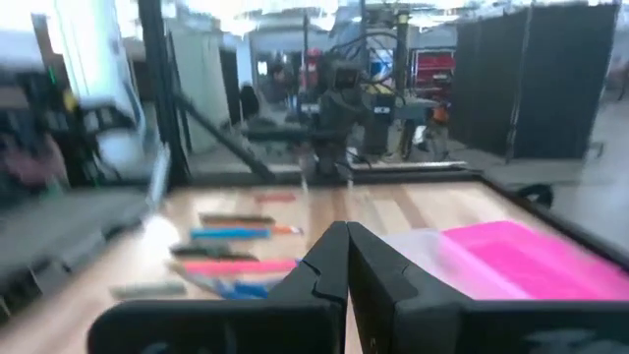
Measured from the camera, the point at <613, 135> is thirteen feet away.
Measured from the camera, the point at <169, 219> is two feet away.
Measured from the camera, the point at <548, 36> is eleven feet away.
Measured from the camera, the point at <202, 150> is three feet away.
Measured from the camera, the point at <516, 144> is twelve feet away.
